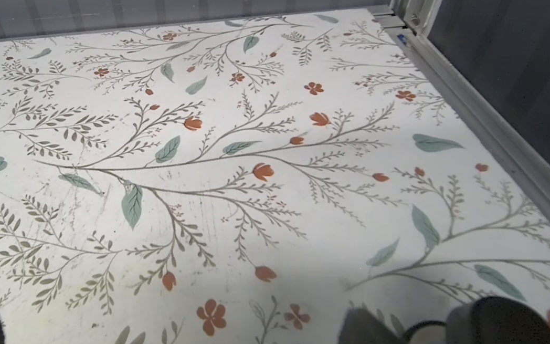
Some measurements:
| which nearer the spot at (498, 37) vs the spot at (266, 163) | The spot at (266, 163). |
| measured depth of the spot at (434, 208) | 10.7 inches. |
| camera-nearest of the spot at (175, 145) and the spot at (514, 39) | The spot at (175, 145). |
